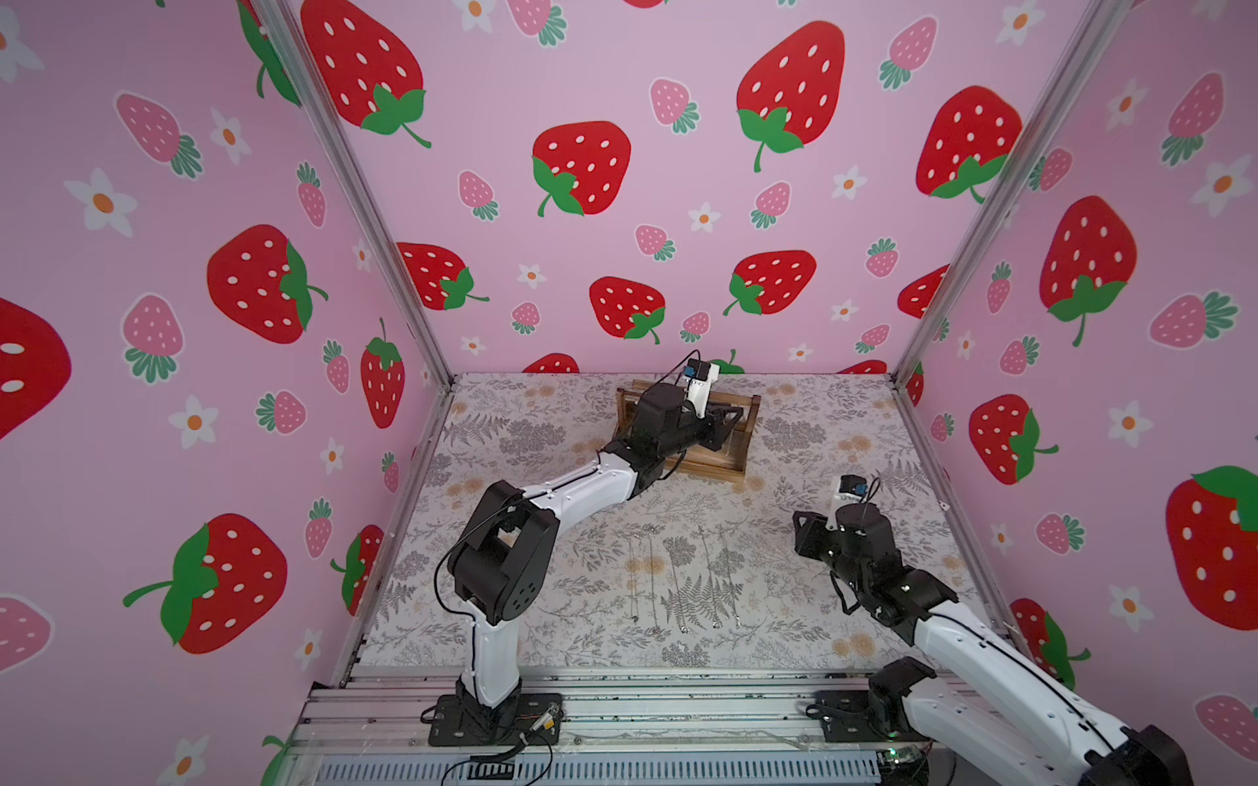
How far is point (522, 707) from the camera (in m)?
0.758
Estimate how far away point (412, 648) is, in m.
0.827
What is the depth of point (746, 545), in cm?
94.7
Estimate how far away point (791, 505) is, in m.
1.002
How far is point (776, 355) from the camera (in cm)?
123.6
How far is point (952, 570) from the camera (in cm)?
91.1
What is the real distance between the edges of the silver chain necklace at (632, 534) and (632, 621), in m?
0.164
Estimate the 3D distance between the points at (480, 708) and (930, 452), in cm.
108.1
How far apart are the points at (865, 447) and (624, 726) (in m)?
0.772
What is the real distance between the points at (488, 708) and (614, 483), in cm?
33.9
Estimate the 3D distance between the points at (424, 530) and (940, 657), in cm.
89.5
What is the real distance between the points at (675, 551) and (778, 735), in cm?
34.1
